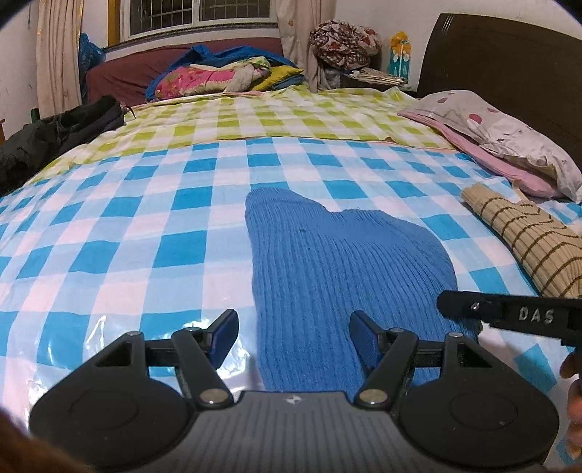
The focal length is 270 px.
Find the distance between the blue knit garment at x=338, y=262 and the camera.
0.198m

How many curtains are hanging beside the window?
Two curtains

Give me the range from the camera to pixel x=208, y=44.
1.483m

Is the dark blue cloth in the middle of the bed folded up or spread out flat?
Folded up

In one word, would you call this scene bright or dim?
Bright

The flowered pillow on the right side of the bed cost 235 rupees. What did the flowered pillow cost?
The flowered pillow cost 235 rupees.

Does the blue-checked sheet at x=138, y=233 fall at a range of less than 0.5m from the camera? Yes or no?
yes

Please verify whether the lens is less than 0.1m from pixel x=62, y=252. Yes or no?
no

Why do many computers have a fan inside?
The fan moves air through the computer to keep its parts from overheating.

